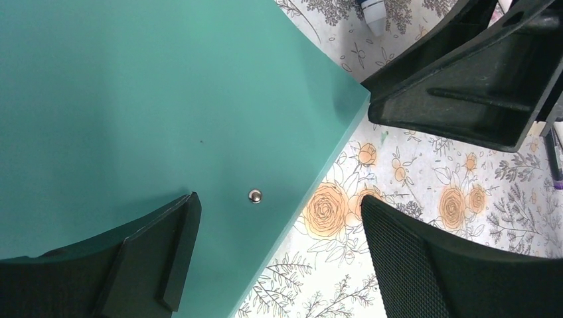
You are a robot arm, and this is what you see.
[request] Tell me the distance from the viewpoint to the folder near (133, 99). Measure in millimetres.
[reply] 145
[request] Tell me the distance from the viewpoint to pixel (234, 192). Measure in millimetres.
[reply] 159
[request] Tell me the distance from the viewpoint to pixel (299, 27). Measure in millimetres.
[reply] 198
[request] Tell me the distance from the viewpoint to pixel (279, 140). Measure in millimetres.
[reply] 173
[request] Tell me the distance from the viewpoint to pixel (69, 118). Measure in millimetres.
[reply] 133
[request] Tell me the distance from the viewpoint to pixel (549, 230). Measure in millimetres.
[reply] 355
